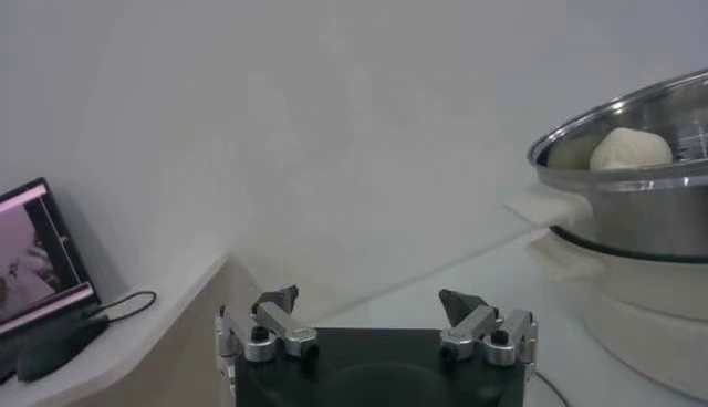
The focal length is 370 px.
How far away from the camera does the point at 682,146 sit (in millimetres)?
398

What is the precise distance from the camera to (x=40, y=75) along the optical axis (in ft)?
2.010

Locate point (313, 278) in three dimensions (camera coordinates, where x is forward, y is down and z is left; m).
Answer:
(0.699, 0.140, 0.081)

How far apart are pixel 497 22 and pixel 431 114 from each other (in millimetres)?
179

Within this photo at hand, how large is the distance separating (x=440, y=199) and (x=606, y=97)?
33.2 centimetres

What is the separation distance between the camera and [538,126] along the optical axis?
0.635 metres

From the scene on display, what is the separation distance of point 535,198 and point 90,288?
744 millimetres

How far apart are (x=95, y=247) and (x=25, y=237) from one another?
0.105 meters

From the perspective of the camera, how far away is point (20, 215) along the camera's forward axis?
25.04 inches

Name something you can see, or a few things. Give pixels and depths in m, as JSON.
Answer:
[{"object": "screen", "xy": [39, 265], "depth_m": 0.651}, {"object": "steamer", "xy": [631, 188], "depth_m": 0.263}, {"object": "baozi", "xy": [626, 147], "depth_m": 0.388}]

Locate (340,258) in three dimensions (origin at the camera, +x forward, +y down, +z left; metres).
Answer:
(0.690, 0.100, 0.030)

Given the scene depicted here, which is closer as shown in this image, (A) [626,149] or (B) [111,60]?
(A) [626,149]

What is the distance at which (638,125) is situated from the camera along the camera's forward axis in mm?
413

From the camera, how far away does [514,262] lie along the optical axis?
0.611m

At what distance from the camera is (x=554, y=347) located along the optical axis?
16.57 inches

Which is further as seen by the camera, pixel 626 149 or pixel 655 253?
pixel 626 149

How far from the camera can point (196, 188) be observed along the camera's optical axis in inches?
25.94

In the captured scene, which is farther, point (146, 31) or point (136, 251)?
point (136, 251)
